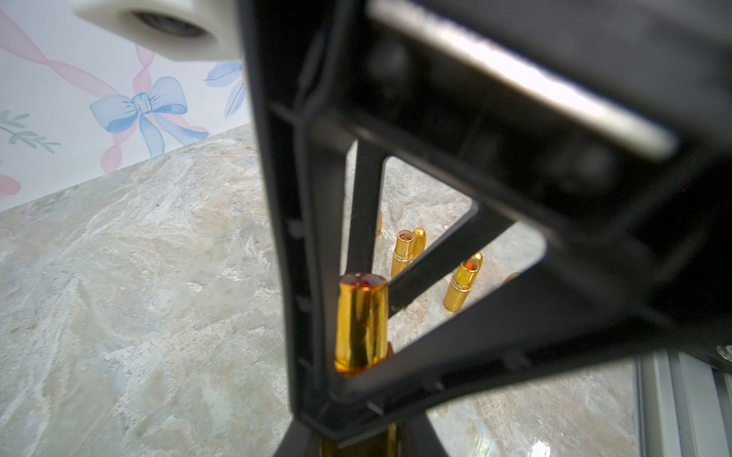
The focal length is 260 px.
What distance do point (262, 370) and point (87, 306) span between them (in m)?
0.201

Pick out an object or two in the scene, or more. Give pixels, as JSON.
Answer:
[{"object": "gold lipstick", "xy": [361, 319]}]

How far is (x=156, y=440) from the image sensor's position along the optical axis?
0.184m

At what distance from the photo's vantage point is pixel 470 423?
0.642 feet

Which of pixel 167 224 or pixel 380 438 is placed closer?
pixel 380 438

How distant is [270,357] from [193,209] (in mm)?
256

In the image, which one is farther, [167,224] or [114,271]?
[167,224]

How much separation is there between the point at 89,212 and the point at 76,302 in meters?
0.166

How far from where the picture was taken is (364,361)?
0.230 feet

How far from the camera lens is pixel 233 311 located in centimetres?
25.8

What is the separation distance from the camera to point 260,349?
0.760 feet

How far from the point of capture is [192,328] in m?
0.245

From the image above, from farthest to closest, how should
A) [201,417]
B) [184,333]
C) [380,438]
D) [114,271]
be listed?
[114,271] → [184,333] → [201,417] → [380,438]

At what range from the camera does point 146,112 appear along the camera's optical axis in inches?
18.20

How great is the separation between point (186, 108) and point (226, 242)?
0.347m

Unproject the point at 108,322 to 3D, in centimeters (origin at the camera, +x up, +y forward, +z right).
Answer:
(-8.2, 24.8, -24.5)

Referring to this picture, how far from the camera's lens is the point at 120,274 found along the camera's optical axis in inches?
11.33

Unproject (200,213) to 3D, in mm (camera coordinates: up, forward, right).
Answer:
(25, 365, -229)
